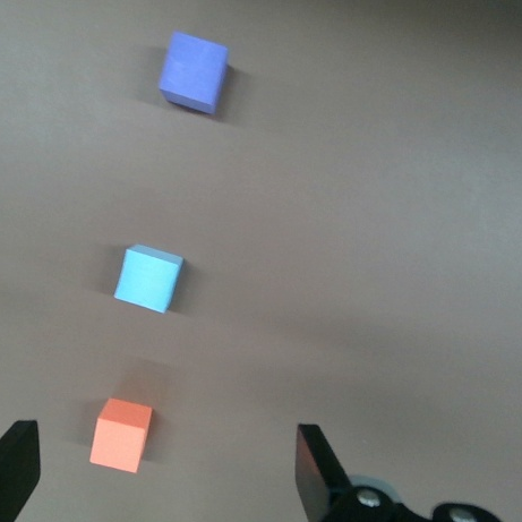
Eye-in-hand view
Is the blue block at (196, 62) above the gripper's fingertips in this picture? yes
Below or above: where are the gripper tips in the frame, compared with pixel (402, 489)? above
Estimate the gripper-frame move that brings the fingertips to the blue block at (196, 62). 9 mm right, 245 mm up, 325 mm forward
